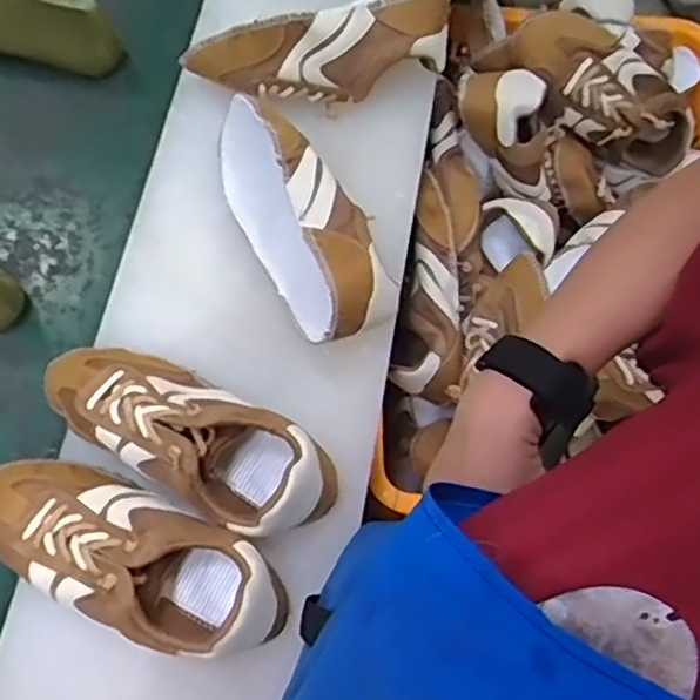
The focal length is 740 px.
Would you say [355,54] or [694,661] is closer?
[694,661]

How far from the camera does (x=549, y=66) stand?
0.742 metres

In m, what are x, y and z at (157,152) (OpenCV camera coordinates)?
(-0.180, -0.186, 0.700)

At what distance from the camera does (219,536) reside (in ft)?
1.708

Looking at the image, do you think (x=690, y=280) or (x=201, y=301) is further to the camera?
(x=201, y=301)

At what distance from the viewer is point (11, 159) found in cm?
72.6

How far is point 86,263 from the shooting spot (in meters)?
0.687

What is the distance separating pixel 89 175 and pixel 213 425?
334 millimetres

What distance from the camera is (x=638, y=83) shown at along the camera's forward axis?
0.770m

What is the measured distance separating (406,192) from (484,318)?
5.57 inches

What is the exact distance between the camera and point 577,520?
259 millimetres

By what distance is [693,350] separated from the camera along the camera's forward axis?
32.3cm

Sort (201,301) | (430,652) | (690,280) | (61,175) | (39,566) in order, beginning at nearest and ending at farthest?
1. (430,652)
2. (690,280)
3. (39,566)
4. (201,301)
5. (61,175)

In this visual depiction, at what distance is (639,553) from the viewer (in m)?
0.240

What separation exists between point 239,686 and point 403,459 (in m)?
0.331

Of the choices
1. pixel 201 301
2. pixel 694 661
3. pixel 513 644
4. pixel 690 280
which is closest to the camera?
pixel 694 661

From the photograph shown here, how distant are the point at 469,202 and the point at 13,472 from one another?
0.487 metres

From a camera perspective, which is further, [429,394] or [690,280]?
[429,394]

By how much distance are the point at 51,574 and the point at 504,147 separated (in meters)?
0.547

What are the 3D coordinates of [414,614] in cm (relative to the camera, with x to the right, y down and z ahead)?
(2.4, 10.0, 28.3)

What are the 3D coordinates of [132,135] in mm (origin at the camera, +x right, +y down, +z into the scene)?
(-212, -209, 726)

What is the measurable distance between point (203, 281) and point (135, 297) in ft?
0.197

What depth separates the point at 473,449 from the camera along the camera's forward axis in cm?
40.7
